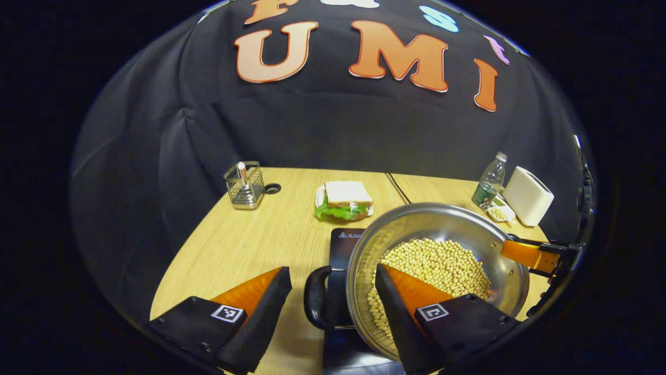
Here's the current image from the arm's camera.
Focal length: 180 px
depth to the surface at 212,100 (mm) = 505
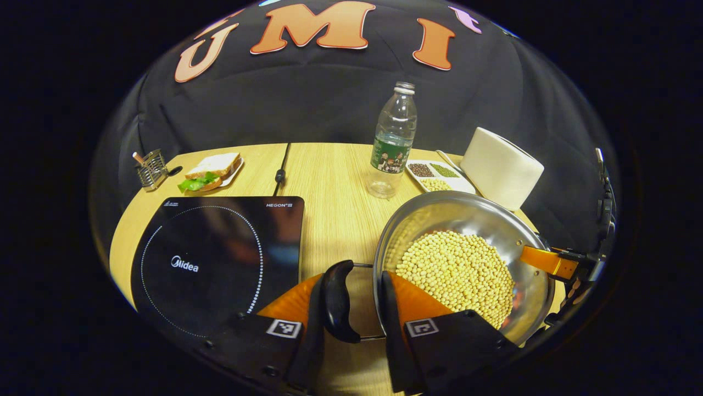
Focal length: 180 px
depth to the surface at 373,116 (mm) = 513
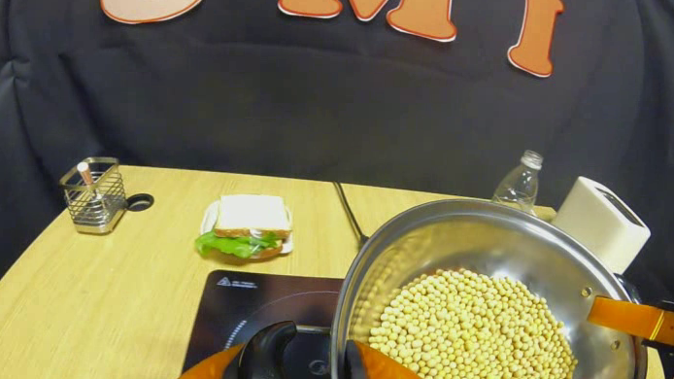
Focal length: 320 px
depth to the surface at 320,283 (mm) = 333
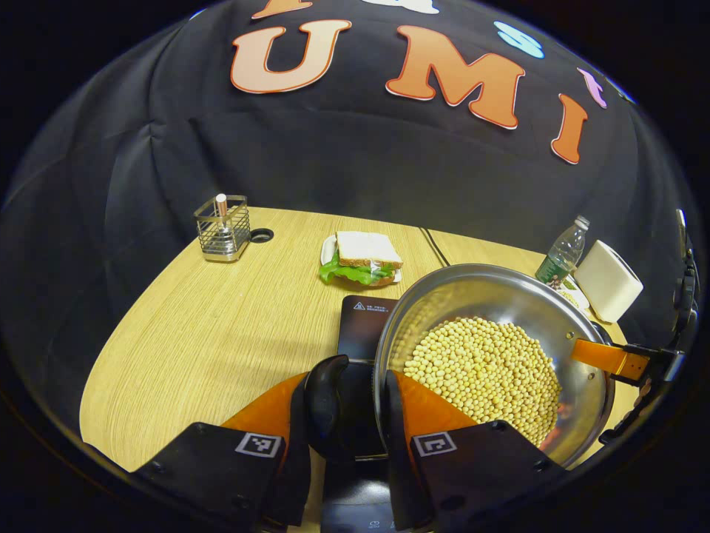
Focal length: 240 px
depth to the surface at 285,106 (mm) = 433
